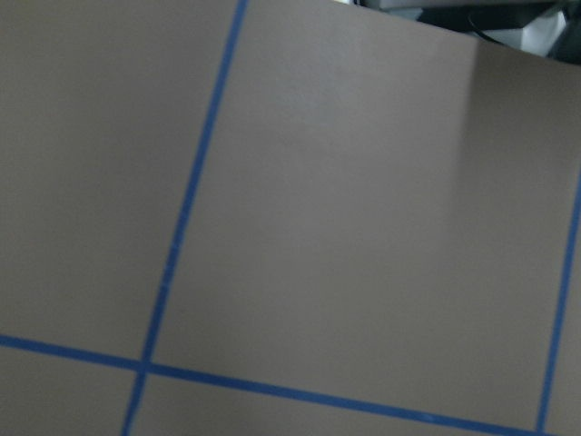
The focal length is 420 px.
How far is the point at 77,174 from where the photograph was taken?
0.395 metres

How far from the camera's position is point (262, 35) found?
1.394 feet

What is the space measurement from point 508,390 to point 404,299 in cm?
14.3

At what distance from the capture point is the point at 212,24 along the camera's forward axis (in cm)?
42.0

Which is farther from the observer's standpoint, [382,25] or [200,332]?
[382,25]

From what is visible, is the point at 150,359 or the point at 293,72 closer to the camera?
the point at 150,359

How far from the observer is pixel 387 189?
428mm

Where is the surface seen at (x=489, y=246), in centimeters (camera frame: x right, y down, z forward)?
(20.5, 3.1, 43.5)

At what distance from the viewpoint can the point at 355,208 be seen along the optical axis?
1.387 ft

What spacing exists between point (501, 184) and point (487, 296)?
118 millimetres

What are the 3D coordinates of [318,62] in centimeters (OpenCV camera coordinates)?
(2.7, -15.8, 42.9)

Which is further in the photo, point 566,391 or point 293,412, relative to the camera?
point 566,391

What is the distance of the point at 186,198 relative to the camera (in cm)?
40.5

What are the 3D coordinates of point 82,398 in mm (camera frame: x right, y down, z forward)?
(-190, 165, 380)

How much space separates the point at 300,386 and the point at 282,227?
15.4 cm

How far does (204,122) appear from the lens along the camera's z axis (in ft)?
1.351

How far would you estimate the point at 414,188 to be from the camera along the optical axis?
43.1cm

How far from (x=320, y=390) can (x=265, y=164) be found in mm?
225

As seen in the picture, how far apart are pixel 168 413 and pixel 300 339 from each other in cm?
13.9

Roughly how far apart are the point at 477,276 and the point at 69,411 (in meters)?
0.412

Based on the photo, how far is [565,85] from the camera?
0.459 metres
